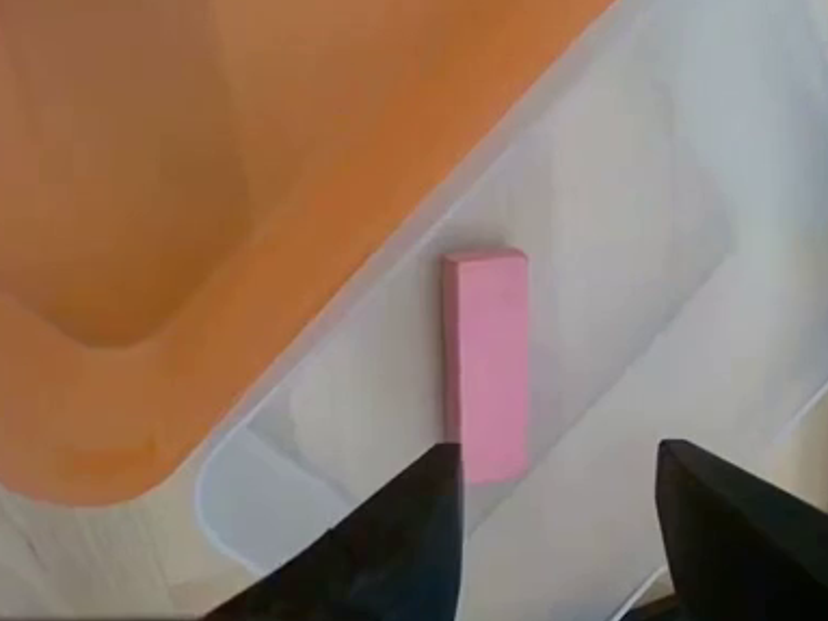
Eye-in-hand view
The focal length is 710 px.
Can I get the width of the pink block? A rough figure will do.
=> 3 cm
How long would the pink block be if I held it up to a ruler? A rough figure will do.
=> 8 cm
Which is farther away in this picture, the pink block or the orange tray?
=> the pink block
